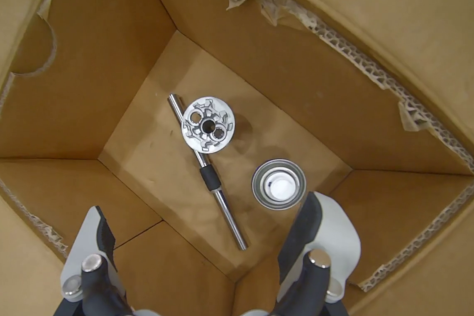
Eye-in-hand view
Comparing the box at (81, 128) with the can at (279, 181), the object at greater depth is the box.
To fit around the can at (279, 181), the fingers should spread 4.3 centimetres.
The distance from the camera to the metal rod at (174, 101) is 25.7 centimetres.
